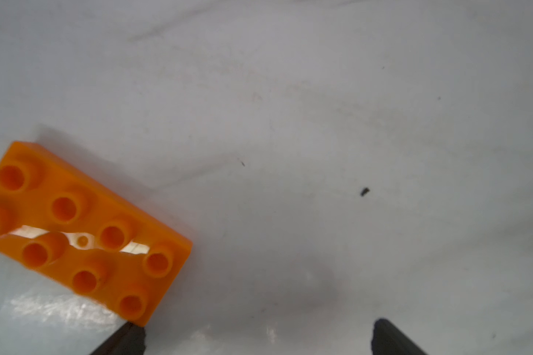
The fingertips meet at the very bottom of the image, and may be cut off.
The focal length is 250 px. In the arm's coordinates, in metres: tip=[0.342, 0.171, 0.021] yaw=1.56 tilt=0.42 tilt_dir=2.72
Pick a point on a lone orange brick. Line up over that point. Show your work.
Lone orange brick: pixel (76, 230)
Spot straight below the gripper: (255, 321)
Error right in the image: about -0.060 m
Error up in the image: about 0.042 m
Image right, in the arm's axes = (cos(yaw), sin(yaw)) = (cos(1.56), sin(1.56)) = (0.011, 1.000)
Image up, in the arm's axes = (-sin(yaw), cos(yaw)) = (-1.000, 0.011)
Move = error right * image right + error up * image up = -0.060 * (0.011, 1.000) + 0.042 * (-1.000, 0.011) = (-0.043, -0.060) m
New position = tip + move = (0.342, 0.171) + (-0.043, -0.060) = (0.299, 0.111) m
Distance to move = sqrt((-0.043)^2 + (-0.060)^2) = 0.074 m
Lined up to begin with (within 0.02 m)? 0.074 >= 0.02, so no
